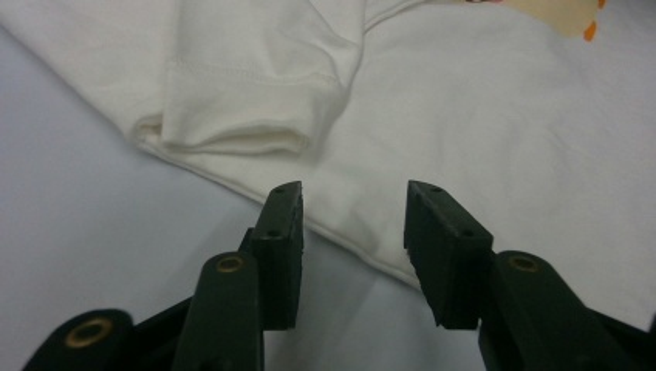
Q: camera to the spot at <144, 232> distance pls
A: The camera is 4.7 inches from the spot at <144, 232>.
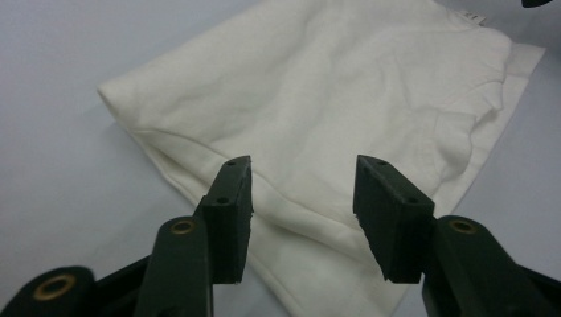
Q: camera to the spot at <208, 156> distance pls
A: The camera is 5.3 inches from the spot at <208, 156>.
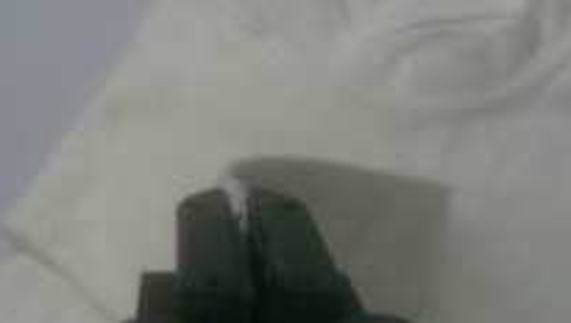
Q: camera to the spot at <140, 160> distance pls
A: The camera is 8.8 inches from the spot at <140, 160>.
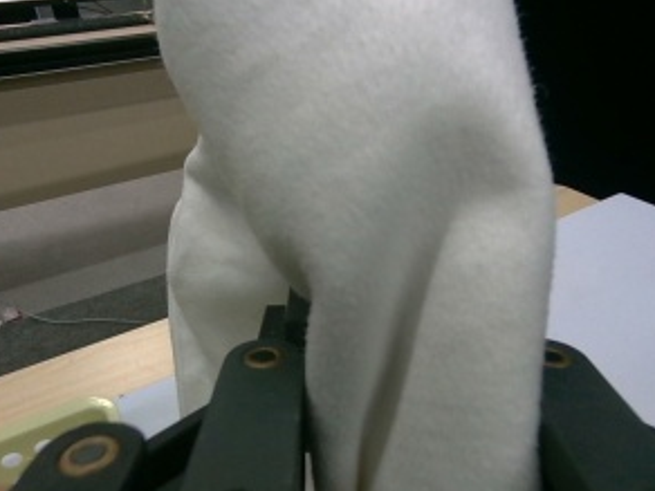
Q: camera to the spot at <564, 433> distance pls
A: The camera is 2.4 inches from the spot at <564, 433>.
